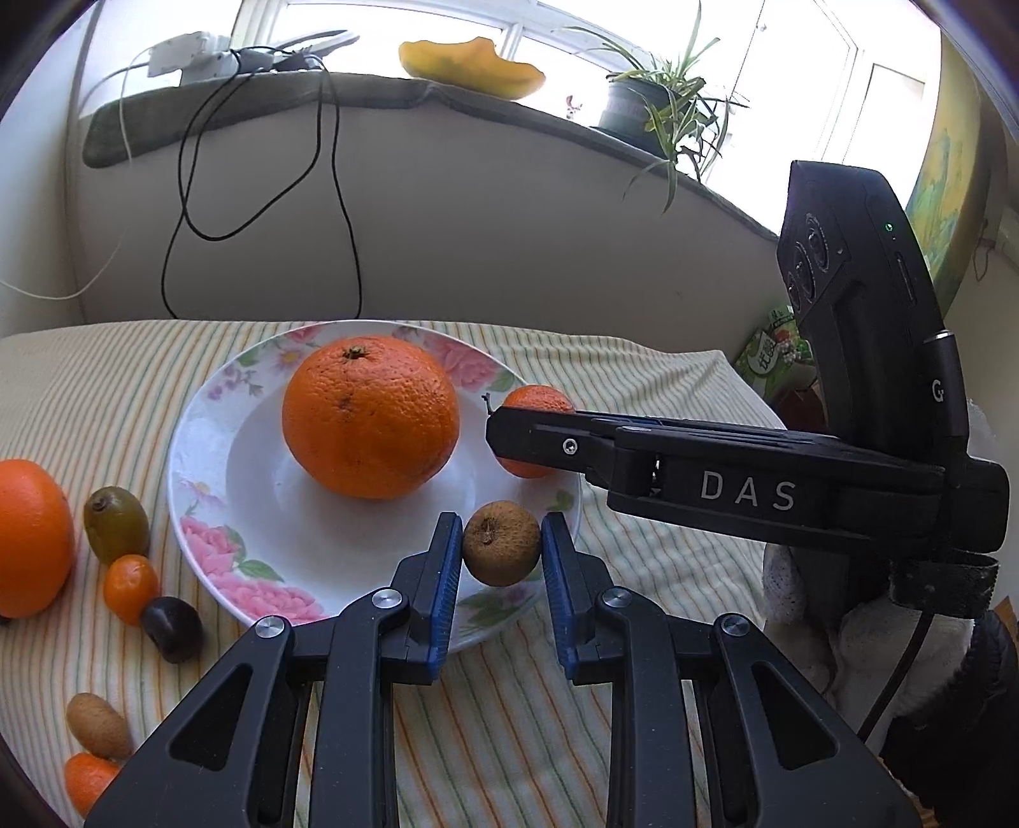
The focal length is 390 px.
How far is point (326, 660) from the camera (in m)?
0.064
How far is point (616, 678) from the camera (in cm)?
6.4
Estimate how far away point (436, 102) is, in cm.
29.6
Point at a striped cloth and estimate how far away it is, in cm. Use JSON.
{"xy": [497, 746], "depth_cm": 10.4}
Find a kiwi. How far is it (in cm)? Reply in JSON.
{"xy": [500, 535], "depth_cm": 11.3}
